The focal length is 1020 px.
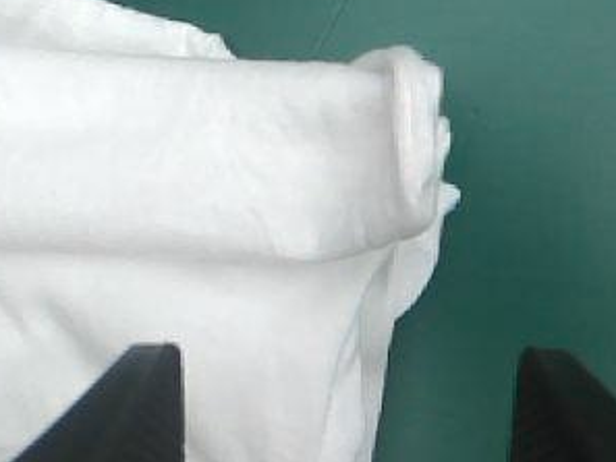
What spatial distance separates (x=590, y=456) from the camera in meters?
0.094

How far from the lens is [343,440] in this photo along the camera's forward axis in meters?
0.222

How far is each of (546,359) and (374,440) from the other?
0.133 m

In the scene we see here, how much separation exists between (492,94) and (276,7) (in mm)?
57

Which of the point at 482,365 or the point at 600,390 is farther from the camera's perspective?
the point at 482,365

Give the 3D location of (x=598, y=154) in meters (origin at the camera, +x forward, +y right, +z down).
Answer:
(0.239, 0.068, -0.018)

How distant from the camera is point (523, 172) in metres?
0.243

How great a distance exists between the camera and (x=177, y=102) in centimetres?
23.8

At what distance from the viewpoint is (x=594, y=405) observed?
10.4cm

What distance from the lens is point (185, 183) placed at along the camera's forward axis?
234mm

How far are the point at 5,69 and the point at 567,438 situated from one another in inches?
7.45

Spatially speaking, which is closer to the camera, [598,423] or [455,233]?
[598,423]

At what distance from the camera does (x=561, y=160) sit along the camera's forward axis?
241 millimetres

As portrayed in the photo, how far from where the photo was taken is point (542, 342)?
0.245 metres

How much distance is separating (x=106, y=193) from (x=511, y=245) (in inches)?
3.78

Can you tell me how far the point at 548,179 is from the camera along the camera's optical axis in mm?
242

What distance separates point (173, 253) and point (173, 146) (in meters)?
0.025

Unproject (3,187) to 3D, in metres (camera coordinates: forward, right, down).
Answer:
(0.242, -0.071, -0.010)

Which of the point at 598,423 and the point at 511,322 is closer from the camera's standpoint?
the point at 598,423

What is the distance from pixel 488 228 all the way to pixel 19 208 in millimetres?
110

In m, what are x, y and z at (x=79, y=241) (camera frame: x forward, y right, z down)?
(0.239, -0.053, 0.002)
